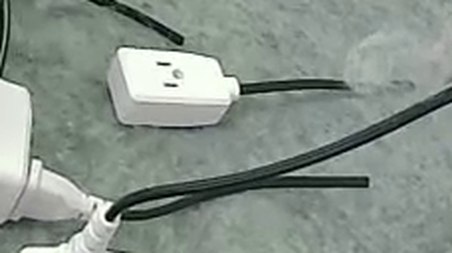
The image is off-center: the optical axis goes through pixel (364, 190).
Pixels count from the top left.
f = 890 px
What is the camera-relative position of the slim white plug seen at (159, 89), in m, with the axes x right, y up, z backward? -0.086, 0.043, -0.381
